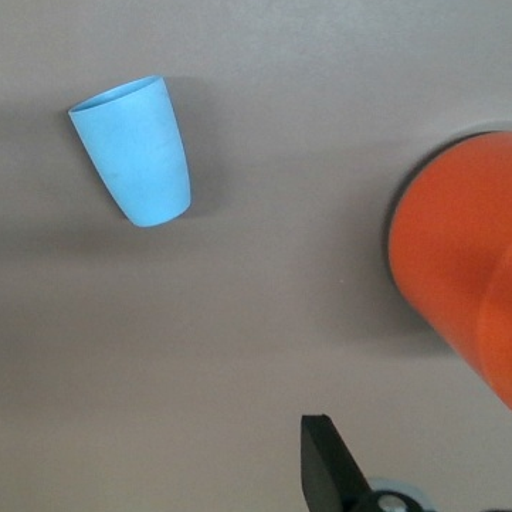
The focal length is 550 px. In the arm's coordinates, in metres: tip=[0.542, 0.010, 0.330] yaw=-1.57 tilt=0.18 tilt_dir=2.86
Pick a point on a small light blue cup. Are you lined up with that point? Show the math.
Small light blue cup: pixel (126, 126)
Spot straight below the gripper: (176, 200)
Gap right in the image ≈ -0.035 m
Gap up in the image ≈ 0.059 m
Image right, in the arm's axes = (cos(yaw), sin(yaw)) = (cos(-1.57), sin(-1.57)) = (0.001, -1.000)
Image up, in the arm's axes = (-sin(yaw), cos(yaw)) = (1.000, 0.001)
Move = gap right × image right + gap up × image up = -0.035 × (0.001, -1.000) + 0.059 × (1.000, 0.001) = (0.059, 0.035) m
New position = tip + move = (0.542, 0.010) + (0.059, 0.035) = (0.601, 0.045) m
Length of the move = √(0.059² + 0.035²) = 0.069 m
Lined up (within 0.02 m)? 0.069 ≥ 0.02, so no
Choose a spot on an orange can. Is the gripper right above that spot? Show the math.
Orange can: pixel (508, 230)
Spot straight below the gripper: (176, 200)
Gap right in the image ≈ 0.206 m
Gap up in the image ≈ 0.005 m (as if seen from straight overhead; perspective puts the point's pixel below the landing spot)
Image right, in the arm's axes = (cos(yaw), sin(yaw)) = (cos(-1.57), sin(-1.57)) = (0.001, -1.000)
Image up, in the arm's axes = (-sin(yaw), cos(yaw)) = (1.000, 0.001)
Move = gap right × image right + gap up × image up = 0.206 × (0.001, -1.000) + 0.005 × (1.000, 0.001) = (0.005, -0.206) m
New position = tip + move = (0.542, 0.010) + (0.005, -0.206) = (0.547, -0.196) m
Length of the move = √(0.005² + (-0.206)²) = 0.206 m
Lined up (within 0.02 m)? 0.206 ≥ 0.02, so no
